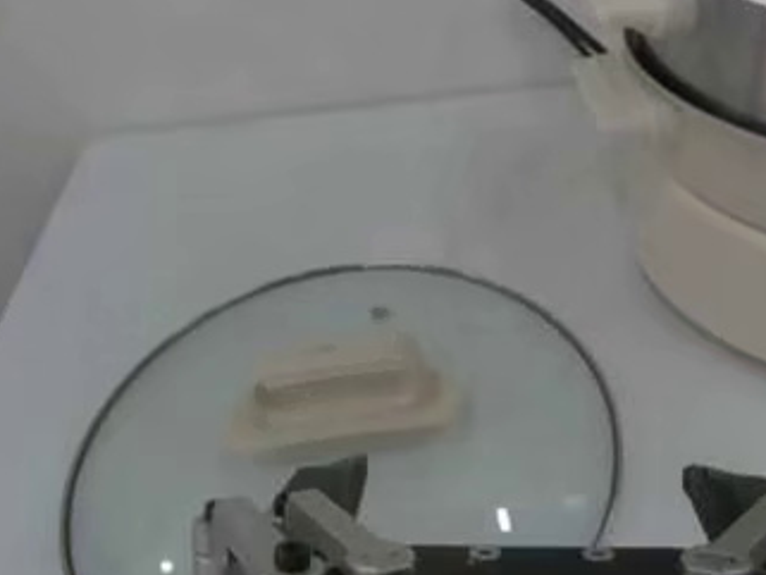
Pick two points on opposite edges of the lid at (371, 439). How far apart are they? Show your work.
Real size ≈ 27.7 cm
Opposite edges: (64, 574), (580, 348)
Size in the image = √((580 - 64)² + (574 - 348)²) = 563 px
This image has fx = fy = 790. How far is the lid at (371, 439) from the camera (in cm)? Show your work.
Depth = focal length · real size / size in the image = 790 · 27.7 / 563 = 38.9 cm
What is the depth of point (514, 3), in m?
0.654
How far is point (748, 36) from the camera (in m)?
0.341
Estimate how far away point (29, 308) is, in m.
0.493
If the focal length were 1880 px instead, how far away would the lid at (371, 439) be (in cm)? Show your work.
Depth = focal length · real size / size in the image = 1880 · 27.7 / 563 = 92.5 cm
